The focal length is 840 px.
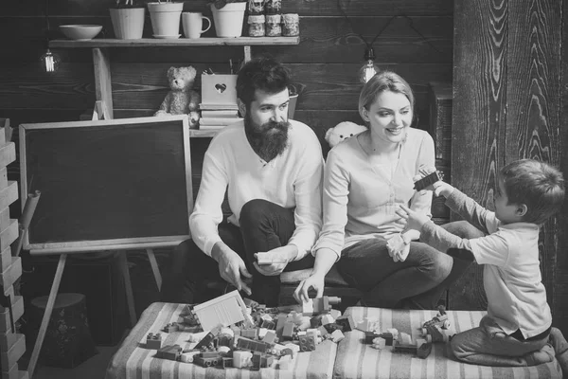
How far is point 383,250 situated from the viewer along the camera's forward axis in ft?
9.30

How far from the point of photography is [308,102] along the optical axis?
375 cm

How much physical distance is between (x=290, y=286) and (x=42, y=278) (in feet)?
3.90

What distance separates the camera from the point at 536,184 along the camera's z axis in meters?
2.32

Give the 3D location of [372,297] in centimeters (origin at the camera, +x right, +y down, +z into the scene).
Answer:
(30, 37, 289)

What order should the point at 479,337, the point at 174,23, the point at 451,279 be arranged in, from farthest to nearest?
the point at 174,23 → the point at 451,279 → the point at 479,337

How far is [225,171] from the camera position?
310 cm

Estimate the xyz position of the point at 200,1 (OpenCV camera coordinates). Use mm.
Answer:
(-365, -819, 3666)

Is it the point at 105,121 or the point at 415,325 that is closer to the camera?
the point at 415,325

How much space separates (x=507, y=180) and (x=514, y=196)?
0.16 ft

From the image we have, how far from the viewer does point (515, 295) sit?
2.39 m

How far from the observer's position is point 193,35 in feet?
11.5

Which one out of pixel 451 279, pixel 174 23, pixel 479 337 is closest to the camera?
pixel 479 337

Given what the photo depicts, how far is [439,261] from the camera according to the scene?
2.77 m

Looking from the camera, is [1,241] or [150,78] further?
[150,78]

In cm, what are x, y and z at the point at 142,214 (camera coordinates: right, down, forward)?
(-56, 10, 332)

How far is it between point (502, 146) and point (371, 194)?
558mm

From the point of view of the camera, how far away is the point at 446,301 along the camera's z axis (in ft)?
10.9

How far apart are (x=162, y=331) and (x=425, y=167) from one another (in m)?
1.04

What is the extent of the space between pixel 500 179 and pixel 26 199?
1790 millimetres

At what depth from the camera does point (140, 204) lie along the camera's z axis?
10.9 ft

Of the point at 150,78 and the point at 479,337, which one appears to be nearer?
the point at 479,337

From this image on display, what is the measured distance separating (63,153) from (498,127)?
5.44 ft
